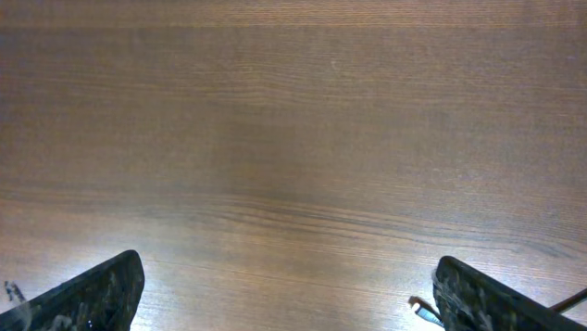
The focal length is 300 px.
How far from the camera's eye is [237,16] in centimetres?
41.1

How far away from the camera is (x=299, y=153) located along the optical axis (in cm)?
40.3

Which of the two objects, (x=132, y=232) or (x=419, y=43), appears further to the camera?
(x=132, y=232)

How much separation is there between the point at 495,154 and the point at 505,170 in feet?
0.075

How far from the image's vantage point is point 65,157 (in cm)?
45.0

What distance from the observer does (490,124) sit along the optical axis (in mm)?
371

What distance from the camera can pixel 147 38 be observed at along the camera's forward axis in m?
0.430

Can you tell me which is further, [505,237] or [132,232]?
[132,232]

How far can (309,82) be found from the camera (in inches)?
15.73

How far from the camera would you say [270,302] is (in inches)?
16.21

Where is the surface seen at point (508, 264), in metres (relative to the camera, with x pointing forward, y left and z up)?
(0.371, -0.266, -0.122)

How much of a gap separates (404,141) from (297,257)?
207 millimetres

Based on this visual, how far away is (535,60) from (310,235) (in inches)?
13.86

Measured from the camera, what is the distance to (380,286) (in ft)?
1.286

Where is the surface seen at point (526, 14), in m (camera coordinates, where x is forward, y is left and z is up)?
(0.363, -0.283, 0.184)

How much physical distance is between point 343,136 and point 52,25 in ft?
1.547

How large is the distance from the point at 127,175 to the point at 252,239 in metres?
0.208

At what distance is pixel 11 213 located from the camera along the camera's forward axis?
46.4 centimetres

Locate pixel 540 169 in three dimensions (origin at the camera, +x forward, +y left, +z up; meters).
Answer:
(0.364, -0.300, -0.004)

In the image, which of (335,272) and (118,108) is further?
(118,108)

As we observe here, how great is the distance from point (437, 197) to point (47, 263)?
0.578 m
